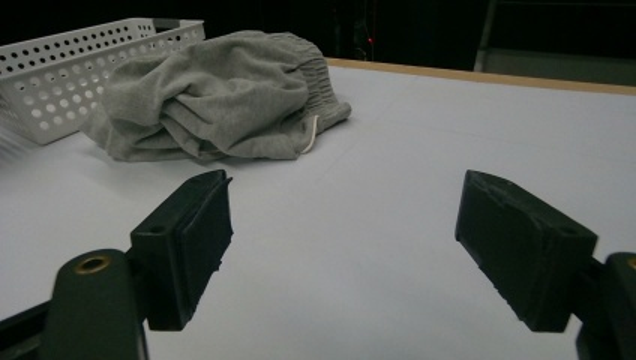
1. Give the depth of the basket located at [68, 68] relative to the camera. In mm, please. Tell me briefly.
377 millimetres, roughly.
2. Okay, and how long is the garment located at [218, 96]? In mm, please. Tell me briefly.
Looks like 232 millimetres.
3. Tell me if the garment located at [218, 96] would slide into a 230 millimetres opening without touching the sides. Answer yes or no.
yes
